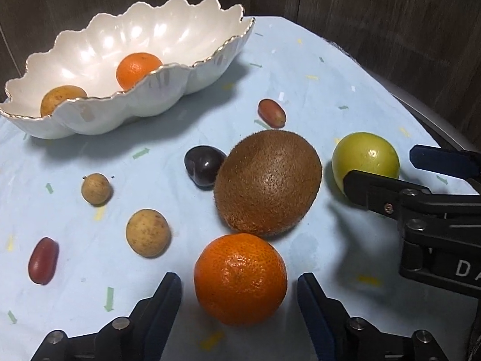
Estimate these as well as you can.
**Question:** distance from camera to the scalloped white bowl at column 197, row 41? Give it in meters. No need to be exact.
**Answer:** 0.25 m.

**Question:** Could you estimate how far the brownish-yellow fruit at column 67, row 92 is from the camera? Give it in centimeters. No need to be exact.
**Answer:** 15 cm.

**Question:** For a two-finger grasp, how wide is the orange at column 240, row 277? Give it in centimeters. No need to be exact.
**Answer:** 4 cm.

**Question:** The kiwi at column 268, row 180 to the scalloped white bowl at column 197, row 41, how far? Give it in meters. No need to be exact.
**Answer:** 0.26 m.

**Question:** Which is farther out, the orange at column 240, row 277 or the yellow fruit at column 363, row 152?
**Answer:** The yellow fruit.

